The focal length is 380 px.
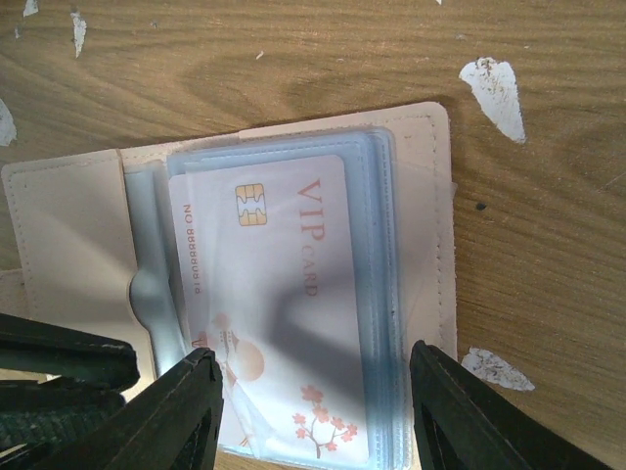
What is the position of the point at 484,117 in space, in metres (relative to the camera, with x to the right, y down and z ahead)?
(0.042, -0.029, 0.093)

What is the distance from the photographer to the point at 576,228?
90 mm

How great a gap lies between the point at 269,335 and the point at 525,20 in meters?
0.102

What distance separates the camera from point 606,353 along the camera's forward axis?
0.092 metres

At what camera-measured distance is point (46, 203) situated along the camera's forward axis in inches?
5.52

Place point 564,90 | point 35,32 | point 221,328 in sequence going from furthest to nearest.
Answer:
point 35,32, point 221,328, point 564,90

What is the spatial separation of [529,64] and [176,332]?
12.8 centimetres

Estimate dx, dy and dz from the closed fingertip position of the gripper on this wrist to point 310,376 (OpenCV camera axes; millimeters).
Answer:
(-2, 7, 12)

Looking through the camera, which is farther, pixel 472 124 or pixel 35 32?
pixel 35 32

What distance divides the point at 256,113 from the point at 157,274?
0.063 metres

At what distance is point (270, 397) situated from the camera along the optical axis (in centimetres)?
11.3

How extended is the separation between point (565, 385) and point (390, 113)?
3.25 inches

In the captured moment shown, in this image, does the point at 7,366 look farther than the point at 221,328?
No

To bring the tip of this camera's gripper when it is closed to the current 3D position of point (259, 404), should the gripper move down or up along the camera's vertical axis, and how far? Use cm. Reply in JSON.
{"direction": "down", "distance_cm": 1.8}

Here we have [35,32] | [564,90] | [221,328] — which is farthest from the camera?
[35,32]

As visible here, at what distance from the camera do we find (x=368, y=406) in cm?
10.6

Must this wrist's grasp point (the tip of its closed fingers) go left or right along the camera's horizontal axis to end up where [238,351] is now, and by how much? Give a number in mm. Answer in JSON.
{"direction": "left", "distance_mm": 23}

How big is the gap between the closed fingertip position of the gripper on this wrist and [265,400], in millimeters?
29

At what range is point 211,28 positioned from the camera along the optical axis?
4.48 inches

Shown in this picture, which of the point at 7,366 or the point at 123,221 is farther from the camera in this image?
the point at 123,221

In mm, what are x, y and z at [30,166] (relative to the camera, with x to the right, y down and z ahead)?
(-108, -26, 144)

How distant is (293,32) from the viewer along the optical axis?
105mm

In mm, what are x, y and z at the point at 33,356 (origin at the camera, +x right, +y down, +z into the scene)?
(-69, 29, 92)

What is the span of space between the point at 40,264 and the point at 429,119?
0.149 meters

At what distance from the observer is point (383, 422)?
106 mm

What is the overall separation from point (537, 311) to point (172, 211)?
104 millimetres

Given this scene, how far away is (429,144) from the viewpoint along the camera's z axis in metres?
0.097
